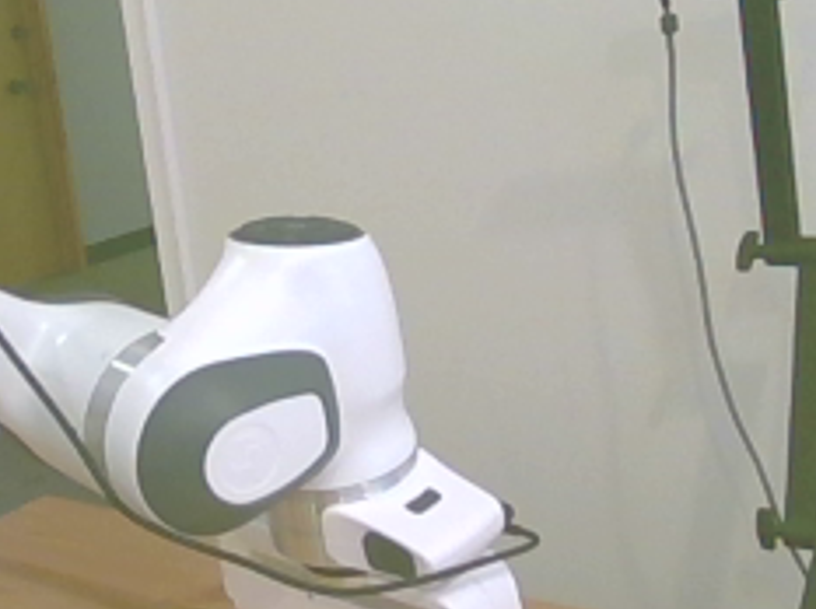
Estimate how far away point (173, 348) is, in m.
0.641
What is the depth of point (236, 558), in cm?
81.5
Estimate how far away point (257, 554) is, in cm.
80.3
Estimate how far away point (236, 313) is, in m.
0.648
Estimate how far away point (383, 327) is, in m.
0.684
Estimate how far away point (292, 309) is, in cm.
65.5
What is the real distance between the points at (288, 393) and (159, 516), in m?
0.081
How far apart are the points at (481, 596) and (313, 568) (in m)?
0.096
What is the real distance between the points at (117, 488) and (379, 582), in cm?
15.3
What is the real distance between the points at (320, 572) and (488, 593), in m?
0.094
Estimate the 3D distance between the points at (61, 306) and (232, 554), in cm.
19.4
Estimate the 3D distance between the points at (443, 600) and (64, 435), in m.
0.202
